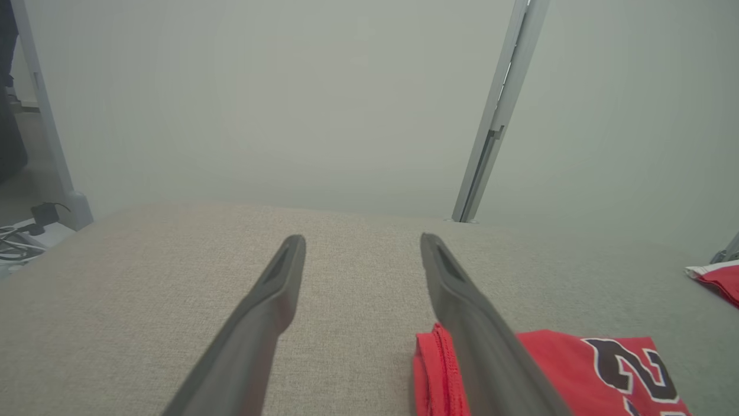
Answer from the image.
<question>Tell me how far into the scene the surface at (680, 31) sits, measured from the camera. I need it in centimetres. Round it. Return JSON.</question>
<answer>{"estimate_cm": 63}</answer>
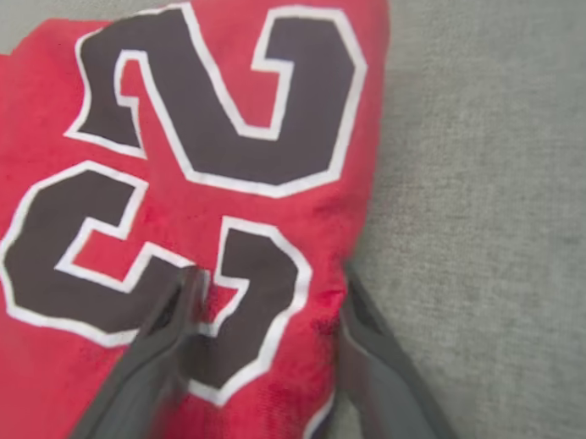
<question>Tell me how far into the scene the surface at (270, 240) sits, measured from the camera. I need it in centimetres. Round it. Return JSON.</question>
<answer>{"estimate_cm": 9}</answer>
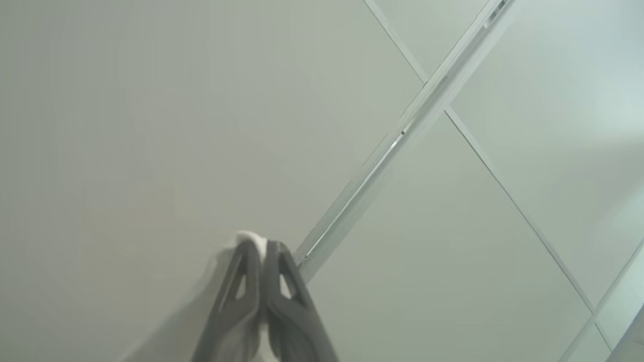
<question>Tell me how far into the scene the surface at (335, 273) sits, measured from the camera. I need it in centimetres. Round it. Return JSON.</question>
<answer>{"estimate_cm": 82}</answer>
